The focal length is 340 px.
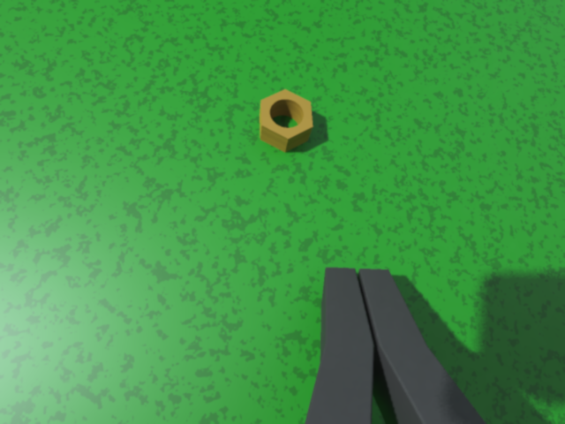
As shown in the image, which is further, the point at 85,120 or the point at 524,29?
the point at 524,29

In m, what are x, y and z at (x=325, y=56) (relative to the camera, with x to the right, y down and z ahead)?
(0.016, -0.059, 0.129)

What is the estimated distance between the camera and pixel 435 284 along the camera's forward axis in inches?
4.05

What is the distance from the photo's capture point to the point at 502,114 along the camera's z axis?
0.423 ft

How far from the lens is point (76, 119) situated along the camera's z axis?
0.108 m

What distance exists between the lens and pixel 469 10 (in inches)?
5.78

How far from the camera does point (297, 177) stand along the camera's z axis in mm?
110

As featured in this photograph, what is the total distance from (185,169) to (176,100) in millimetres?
26

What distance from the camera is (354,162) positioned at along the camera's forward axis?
0.114m

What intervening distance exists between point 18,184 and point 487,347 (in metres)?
0.143

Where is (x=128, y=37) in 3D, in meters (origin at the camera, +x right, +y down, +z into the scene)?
(-0.055, -0.062, 0.121)

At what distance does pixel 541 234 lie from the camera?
0.371 feet

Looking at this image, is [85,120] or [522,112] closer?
[85,120]

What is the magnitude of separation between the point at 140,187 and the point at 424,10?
0.135m

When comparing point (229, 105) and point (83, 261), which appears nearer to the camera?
point (83, 261)

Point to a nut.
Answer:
(288, 109)

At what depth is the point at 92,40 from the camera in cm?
11.9

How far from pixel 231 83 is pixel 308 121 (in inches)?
1.30
